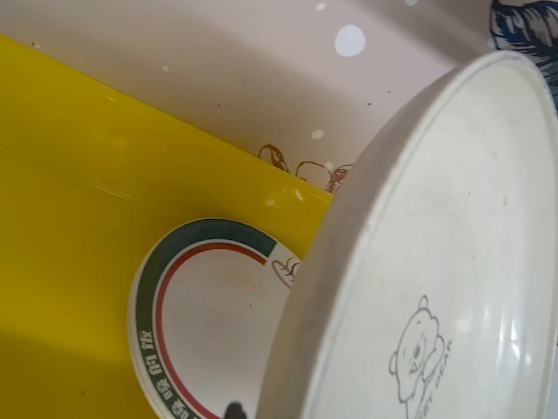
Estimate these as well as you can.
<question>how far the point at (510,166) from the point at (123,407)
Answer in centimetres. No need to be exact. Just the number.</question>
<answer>26</answer>
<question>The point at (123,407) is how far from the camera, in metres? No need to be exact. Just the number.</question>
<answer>0.26</answer>
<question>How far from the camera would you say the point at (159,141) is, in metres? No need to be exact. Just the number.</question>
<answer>0.30</answer>
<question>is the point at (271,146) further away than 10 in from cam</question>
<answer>yes</answer>
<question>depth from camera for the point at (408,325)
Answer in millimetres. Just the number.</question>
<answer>139</answer>
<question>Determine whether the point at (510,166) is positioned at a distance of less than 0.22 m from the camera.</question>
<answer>yes</answer>
